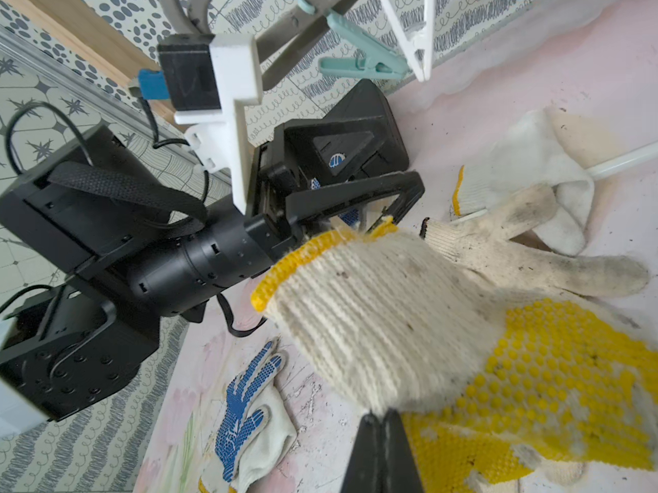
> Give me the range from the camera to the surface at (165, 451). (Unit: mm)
Estimated at 683 mm.
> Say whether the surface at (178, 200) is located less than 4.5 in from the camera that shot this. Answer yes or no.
No
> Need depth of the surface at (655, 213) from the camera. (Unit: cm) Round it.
Around 25 cm.
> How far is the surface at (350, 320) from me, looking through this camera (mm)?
It's about 95 mm away.
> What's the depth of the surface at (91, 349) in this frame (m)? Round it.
0.24 m, roughly.
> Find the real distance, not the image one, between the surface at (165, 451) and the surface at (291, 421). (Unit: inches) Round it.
Roughly 14 in in a straight line.
